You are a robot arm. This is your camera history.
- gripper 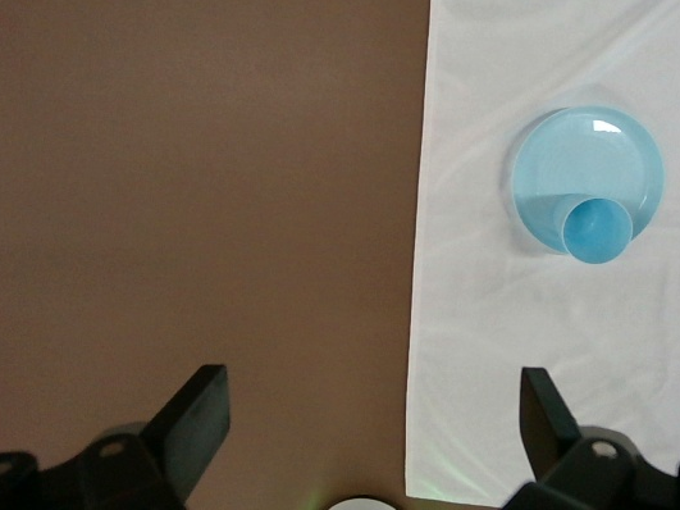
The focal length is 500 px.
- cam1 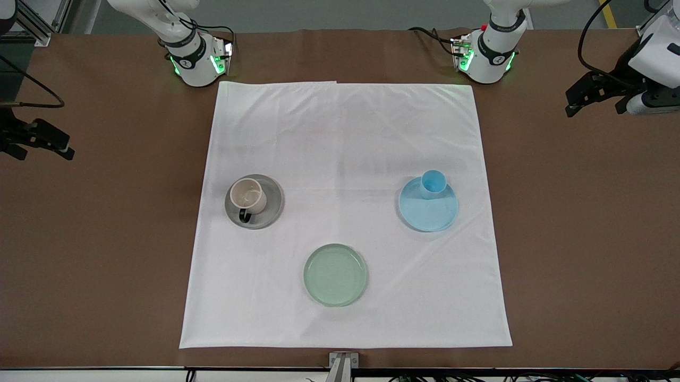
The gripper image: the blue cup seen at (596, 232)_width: 7.9 centimeters.
